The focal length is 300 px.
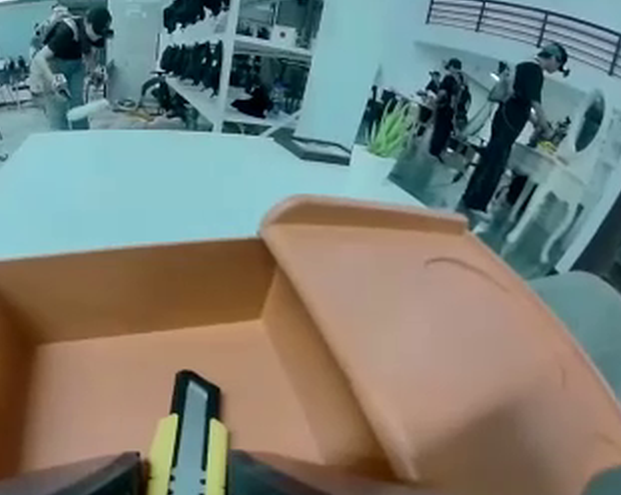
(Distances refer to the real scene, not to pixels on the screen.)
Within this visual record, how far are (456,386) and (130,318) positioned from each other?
13.5 cm

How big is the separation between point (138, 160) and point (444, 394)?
1.342ft

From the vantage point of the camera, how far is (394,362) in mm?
90

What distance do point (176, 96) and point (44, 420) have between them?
129.06 inches

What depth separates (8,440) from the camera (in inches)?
2.46

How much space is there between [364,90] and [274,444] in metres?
1.81

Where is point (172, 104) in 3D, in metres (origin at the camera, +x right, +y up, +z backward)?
(-1.247, 1.492, -2.758)

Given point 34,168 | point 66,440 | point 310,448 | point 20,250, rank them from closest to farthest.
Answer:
point 66,440 < point 310,448 < point 20,250 < point 34,168

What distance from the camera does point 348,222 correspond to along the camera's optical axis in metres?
0.15

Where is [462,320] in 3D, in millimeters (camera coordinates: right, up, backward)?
(62, -27, -125)

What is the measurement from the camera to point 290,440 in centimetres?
11.7

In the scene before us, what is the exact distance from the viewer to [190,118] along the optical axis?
105.52 inches

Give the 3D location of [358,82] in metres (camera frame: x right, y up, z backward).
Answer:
(0.288, 0.845, -1.616)

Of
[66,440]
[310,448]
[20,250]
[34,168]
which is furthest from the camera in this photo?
[34,168]

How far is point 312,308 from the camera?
10.0 centimetres

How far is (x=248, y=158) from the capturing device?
466mm

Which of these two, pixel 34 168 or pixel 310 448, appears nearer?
pixel 310 448

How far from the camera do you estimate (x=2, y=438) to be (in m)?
0.06

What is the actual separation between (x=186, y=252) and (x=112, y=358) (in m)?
0.07

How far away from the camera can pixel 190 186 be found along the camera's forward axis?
32.8cm

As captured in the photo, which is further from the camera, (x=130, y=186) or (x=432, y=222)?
(x=130, y=186)

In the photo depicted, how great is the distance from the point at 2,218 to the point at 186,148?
0.981ft

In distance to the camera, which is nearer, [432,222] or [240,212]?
[432,222]
